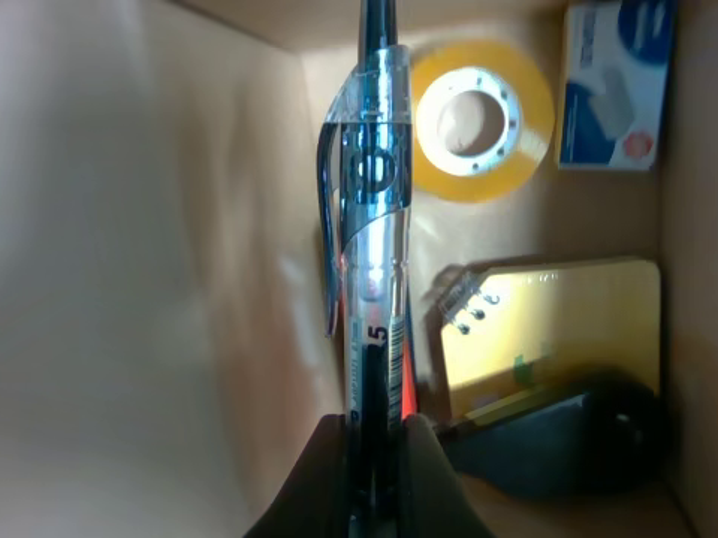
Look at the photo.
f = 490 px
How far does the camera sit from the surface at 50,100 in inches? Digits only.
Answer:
4.5
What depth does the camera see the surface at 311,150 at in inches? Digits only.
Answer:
7.9
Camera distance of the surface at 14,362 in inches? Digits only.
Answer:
5.5
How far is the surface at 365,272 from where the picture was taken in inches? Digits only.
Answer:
2.9
